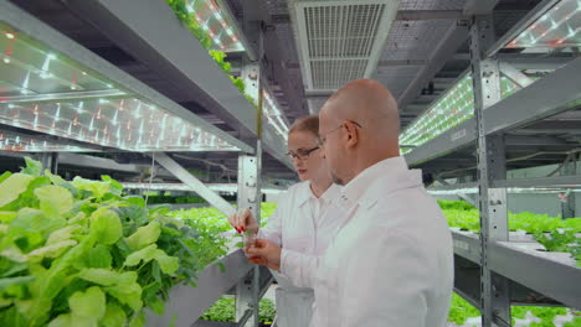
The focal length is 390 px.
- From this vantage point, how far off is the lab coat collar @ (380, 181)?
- 42.1 in
